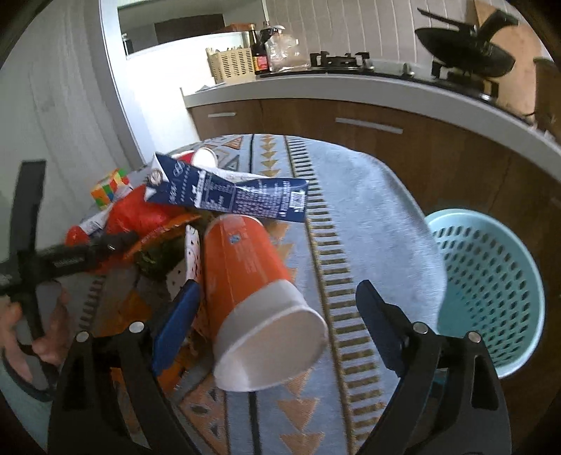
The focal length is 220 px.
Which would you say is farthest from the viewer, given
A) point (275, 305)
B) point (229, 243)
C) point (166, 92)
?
point (166, 92)

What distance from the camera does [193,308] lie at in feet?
0.314

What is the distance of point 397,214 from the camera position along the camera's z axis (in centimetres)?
20.8

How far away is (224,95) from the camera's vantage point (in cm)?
54.9

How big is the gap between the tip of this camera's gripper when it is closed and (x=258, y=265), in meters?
0.031

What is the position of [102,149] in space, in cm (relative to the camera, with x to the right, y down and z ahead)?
(-84.1, -37.2, 71.1)

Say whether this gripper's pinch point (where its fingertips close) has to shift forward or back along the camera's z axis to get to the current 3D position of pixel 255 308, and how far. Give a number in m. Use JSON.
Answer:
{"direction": "back", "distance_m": 0.046}

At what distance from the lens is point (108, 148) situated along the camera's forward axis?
0.737m

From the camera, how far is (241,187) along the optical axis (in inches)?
5.98

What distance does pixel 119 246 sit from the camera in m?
0.153

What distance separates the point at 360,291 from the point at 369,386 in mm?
75

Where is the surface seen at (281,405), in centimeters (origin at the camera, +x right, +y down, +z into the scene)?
(0.1, 11.6, 10.6)

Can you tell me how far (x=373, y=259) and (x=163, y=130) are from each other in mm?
814

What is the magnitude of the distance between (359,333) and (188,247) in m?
0.134

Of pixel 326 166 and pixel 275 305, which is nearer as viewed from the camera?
pixel 275 305

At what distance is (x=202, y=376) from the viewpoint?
0.125 meters

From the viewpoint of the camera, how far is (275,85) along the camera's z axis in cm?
43.1

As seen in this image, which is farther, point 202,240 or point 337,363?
point 202,240

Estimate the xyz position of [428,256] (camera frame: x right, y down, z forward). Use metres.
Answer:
(0.139, 0.027, 0.166)

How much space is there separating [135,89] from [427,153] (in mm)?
866

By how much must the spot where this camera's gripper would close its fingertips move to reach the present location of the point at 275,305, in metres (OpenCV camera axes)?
(-0.003, -0.005, -0.047)

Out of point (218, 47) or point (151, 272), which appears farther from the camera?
point (218, 47)

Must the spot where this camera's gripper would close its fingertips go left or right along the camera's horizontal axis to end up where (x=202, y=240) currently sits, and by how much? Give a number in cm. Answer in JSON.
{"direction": "left", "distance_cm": 6.2}

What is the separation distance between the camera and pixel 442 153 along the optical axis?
0.982ft

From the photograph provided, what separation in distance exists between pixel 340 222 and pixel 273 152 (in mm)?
176

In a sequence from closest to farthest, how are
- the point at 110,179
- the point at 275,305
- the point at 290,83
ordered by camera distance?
the point at 275,305 → the point at 110,179 → the point at 290,83

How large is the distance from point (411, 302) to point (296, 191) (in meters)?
0.132
